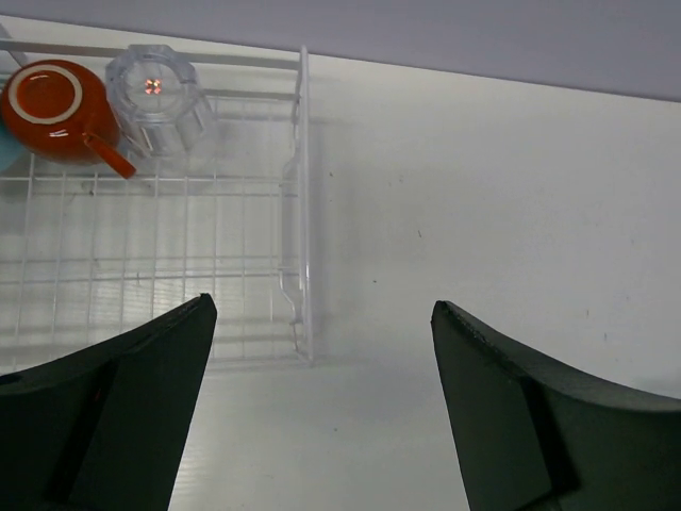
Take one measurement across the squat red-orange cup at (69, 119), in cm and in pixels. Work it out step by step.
True size: about 7.9 cm
Opposite edges: (60, 161), (82, 66)
Apparent size = sqrt((82 - 60)^2 + (161 - 66)^2) = 98 px
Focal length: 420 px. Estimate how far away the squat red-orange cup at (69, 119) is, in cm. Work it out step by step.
Distance = focal length * true size / apparent size = 420 * 7.9 / 98 = 33.9 cm
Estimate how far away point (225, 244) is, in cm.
43.1
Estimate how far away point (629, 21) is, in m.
0.434
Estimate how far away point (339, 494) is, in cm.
41.4
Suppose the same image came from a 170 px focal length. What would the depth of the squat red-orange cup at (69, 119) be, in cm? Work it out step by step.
Distance = focal length * true size / apparent size = 170 * 7.9 / 98 = 13.7 cm
